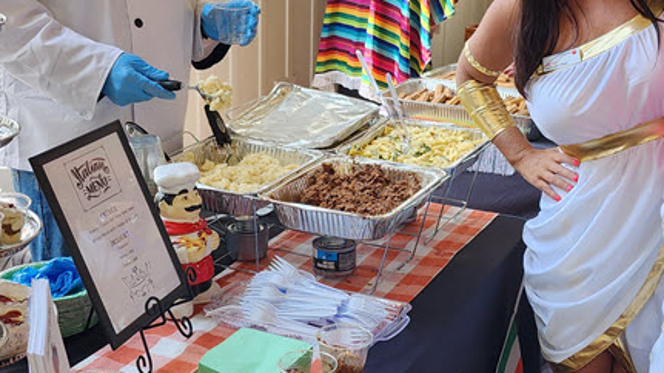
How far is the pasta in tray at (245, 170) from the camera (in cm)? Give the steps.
Opposite edges: (201, 165), (301, 165)
True span: about 18.6 cm
Apparent span = 301 - 201 = 100 px
Focal length: about 1020 px
Distance from the camera = focal length * true span / apparent span = 1020 * 18.6 / 100 = 189.7 cm
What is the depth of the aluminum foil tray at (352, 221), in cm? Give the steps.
Opposite edges: (269, 192), (417, 213)
True span: about 25.5 cm
Apparent span = sqrt((417 - 269)^2 + (213 - 192)^2) = 149 px
Distance from the camera = focal length * true span / apparent span = 1020 * 25.5 / 149 = 174.6 cm
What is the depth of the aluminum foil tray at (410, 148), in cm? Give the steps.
Opposite edges: (349, 152), (487, 140)
True span: about 29.5 cm
Apparent span = sqrt((487 - 349)^2 + (152 - 140)^2) = 139 px
Distance from the camera = focal length * true span / apparent span = 1020 * 29.5 / 139 = 216.5 cm
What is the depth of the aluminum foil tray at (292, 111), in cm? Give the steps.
Opposite edges: (233, 108), (356, 133)
True span: about 28.2 cm
Apparent span = sqrt((356 - 233)^2 + (133 - 108)^2) = 126 px
Distance from the camera = focal length * true span / apparent span = 1020 * 28.2 / 126 = 228.3 cm
